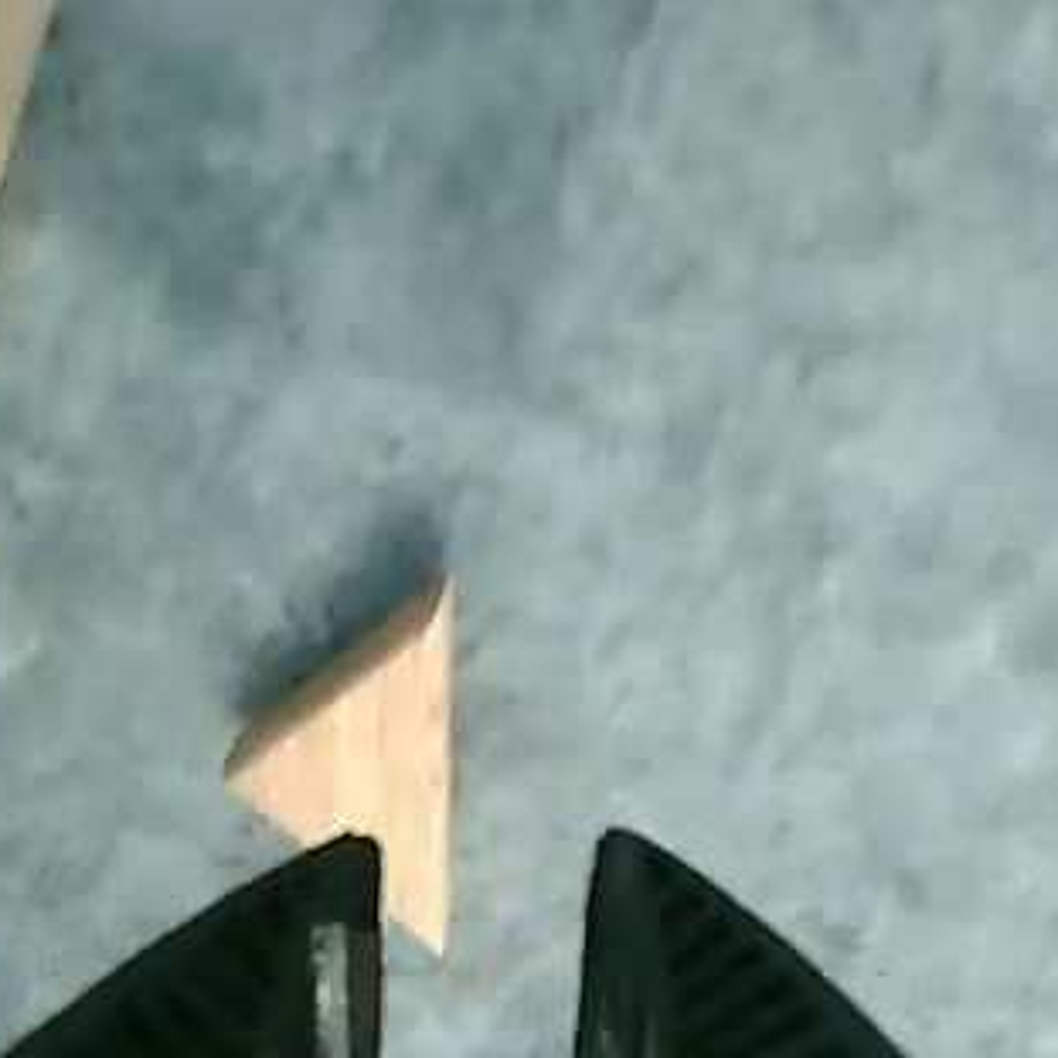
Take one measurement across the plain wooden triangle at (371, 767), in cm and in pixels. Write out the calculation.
Real size ≈ 2.5 cm
Edge pixels: (226, 767), (450, 767)
Size in pixels = 450 - 226 = 224 px
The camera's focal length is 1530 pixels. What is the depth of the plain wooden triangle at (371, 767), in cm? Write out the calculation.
Depth = focal length × real size / size in pixels = 1530 × 2.5 / 224 = 17.1 cm
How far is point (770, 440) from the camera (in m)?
0.15
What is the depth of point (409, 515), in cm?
15.7
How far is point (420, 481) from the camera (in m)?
0.15
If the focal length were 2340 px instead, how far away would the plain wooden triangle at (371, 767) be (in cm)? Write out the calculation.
Depth = focal length × real size / size in pixels = 2340 × 2.5 / 224 = 26.1 cm
